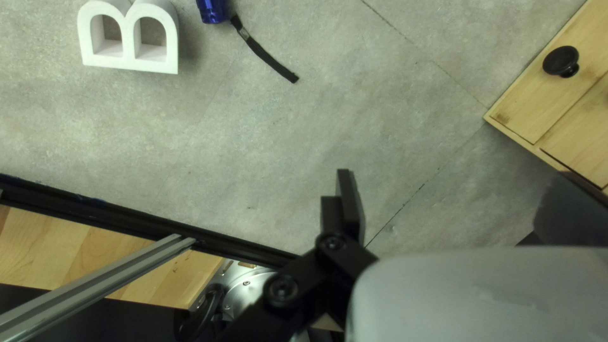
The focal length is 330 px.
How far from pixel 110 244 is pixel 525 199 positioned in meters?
0.613

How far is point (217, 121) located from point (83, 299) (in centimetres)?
18.9

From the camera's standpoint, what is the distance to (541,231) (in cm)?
14.7

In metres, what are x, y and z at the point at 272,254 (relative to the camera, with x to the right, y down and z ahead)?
(-0.043, 0.113, 0.466)

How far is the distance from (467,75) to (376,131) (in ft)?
0.390

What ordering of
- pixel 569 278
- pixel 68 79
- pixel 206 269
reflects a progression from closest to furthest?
pixel 569 278, pixel 68 79, pixel 206 269

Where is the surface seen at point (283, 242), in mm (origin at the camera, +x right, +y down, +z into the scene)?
(-28, 96, 466)

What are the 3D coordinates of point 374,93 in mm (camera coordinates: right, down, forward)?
(76, -85, 365)

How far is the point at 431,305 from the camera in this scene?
69 millimetres

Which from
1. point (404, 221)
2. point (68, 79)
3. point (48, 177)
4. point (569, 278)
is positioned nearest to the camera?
point (569, 278)

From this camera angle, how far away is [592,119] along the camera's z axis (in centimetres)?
31.9

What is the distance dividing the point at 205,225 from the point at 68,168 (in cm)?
15.4

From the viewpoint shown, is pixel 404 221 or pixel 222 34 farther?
pixel 404 221

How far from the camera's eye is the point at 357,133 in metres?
0.390

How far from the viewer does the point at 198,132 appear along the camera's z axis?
339 mm

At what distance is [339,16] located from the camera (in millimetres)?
307

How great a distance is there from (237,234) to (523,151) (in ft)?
1.365

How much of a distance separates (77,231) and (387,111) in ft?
1.209

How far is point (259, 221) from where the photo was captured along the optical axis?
43.1 cm

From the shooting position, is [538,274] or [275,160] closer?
[538,274]

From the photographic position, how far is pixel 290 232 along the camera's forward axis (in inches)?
18.03

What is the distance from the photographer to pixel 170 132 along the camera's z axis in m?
0.331

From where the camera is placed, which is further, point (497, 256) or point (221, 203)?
point (221, 203)
